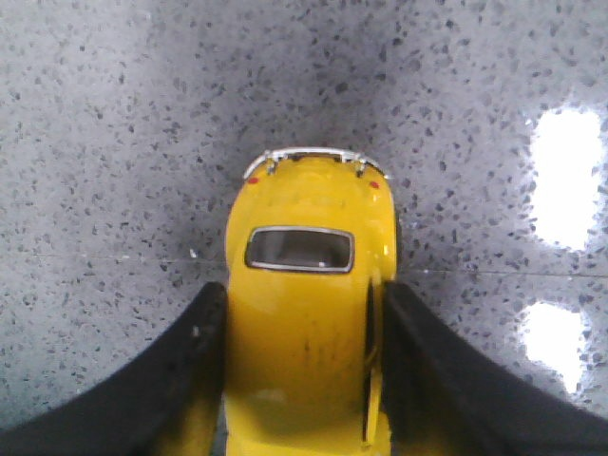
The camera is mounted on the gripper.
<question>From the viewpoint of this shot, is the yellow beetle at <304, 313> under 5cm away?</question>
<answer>No.</answer>
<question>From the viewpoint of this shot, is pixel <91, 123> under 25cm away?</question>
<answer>Yes.</answer>
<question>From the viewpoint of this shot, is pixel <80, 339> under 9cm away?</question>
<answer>No.</answer>
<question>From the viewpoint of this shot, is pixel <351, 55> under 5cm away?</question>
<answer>No.</answer>
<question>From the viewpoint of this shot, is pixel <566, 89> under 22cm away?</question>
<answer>Yes.</answer>
